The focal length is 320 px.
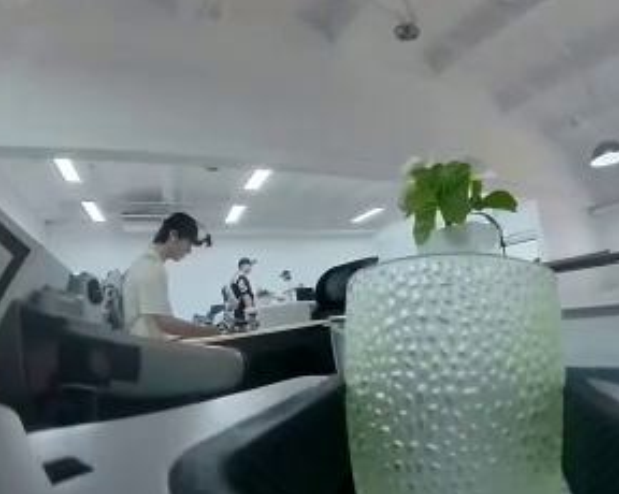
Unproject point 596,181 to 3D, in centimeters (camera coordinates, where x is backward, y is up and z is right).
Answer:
(-418.1, 119.9, 503.2)

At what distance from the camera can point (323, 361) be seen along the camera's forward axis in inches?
13.31

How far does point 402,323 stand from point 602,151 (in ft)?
14.70

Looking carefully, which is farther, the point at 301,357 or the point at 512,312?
the point at 301,357

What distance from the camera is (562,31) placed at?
239.5 cm

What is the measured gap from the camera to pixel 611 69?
2460mm

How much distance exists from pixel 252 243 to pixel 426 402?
5.90 m

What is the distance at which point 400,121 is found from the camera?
137.60 inches

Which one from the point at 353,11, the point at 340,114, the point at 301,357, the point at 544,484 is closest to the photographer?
the point at 544,484

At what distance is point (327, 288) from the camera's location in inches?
51.85

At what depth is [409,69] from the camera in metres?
3.52

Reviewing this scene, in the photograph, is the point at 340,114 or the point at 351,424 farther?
the point at 340,114

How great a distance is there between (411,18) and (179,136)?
206.6 cm

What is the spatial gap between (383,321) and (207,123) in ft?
9.69

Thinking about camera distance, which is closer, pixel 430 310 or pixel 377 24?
pixel 430 310

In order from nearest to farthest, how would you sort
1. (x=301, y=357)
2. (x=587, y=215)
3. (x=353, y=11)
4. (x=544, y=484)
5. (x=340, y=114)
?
(x=544, y=484)
(x=301, y=357)
(x=353, y=11)
(x=340, y=114)
(x=587, y=215)

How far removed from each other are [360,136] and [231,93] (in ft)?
4.33

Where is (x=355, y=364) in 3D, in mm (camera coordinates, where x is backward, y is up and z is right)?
(-93, -34, 12)

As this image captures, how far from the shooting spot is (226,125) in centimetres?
279.2

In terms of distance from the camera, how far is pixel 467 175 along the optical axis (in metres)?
0.26

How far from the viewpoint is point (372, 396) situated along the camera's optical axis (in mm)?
84

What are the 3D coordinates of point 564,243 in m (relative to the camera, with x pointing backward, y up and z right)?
(-4.330, -0.002, 4.227)

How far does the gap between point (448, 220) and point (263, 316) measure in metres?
1.55
